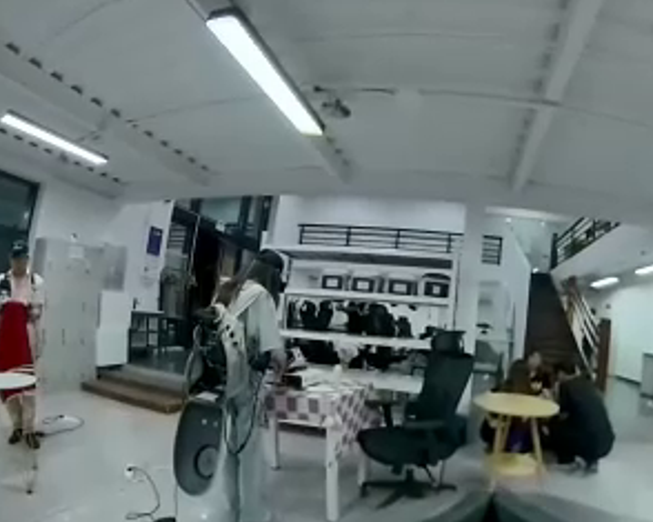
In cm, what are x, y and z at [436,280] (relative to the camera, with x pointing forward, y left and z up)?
(301.5, -98.8, -16.9)

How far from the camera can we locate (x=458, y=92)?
2255mm

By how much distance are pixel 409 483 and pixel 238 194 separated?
396.3cm

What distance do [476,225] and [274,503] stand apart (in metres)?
3.06

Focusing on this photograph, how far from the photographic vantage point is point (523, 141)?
8.326 ft

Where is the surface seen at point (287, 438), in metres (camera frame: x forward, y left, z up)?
(3.093, 0.468, -1.637)

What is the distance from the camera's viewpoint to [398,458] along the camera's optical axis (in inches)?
65.82

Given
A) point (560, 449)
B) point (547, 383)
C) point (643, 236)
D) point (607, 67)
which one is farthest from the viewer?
point (643, 236)

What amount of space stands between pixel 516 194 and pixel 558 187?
1.582 ft

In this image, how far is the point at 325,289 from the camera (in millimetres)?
3470

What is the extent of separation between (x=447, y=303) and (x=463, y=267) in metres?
0.60

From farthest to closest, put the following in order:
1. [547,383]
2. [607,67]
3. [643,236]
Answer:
[643,236]
[547,383]
[607,67]

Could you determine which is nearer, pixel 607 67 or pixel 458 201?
pixel 607 67

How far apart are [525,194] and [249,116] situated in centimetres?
278.2

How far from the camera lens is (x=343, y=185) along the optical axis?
159.17 inches

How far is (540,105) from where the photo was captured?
179.3 centimetres

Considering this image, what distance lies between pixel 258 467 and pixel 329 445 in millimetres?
418

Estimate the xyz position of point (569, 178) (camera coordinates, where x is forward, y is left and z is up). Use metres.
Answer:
(2.844, -2.369, 0.979)

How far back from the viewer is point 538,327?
4.16 metres

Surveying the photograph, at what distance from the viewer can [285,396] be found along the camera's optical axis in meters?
1.89

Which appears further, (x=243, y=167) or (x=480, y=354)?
(x=243, y=167)

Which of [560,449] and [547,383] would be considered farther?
[547,383]

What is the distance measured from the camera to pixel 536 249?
4.56 meters
